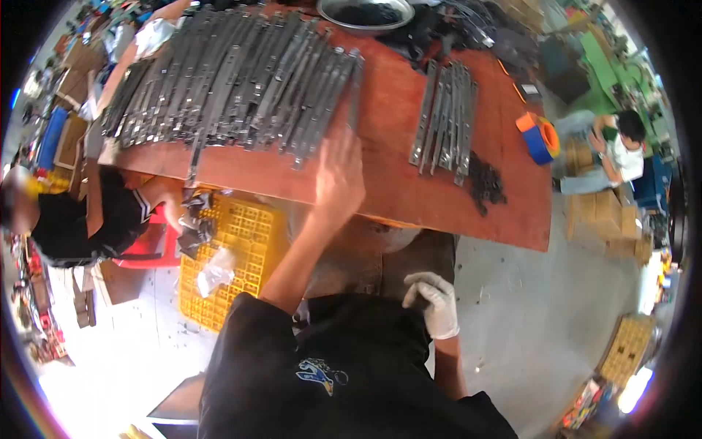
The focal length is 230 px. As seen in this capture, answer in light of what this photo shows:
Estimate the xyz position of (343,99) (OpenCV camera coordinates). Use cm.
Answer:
(0.1, -24.0, 42.7)

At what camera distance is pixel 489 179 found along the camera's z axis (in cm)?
42.3

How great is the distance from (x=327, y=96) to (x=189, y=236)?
73.2 centimetres

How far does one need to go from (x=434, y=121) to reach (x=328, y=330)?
0.49m

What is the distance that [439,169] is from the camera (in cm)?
42.5

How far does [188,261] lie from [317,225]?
760 mm

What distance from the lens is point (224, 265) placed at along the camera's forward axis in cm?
79.0

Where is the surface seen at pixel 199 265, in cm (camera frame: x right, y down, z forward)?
(-61.0, 21.4, 80.2)

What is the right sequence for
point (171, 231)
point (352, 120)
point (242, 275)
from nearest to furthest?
point (352, 120) → point (242, 275) → point (171, 231)

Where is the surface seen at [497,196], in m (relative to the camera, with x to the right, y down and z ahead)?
(0.349, -0.040, 0.423)

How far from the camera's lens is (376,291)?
515 mm

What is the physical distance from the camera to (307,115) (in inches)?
16.65

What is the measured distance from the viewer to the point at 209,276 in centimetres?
72.5

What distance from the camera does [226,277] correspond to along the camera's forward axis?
0.74 m

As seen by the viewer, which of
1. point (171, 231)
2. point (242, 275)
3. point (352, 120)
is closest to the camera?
point (352, 120)

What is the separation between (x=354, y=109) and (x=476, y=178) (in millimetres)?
299

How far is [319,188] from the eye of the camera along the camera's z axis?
395 millimetres

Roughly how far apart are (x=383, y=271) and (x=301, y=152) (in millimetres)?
345

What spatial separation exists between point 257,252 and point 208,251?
0.23 meters

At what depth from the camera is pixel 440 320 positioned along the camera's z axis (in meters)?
0.33

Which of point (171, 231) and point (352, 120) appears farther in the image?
point (171, 231)
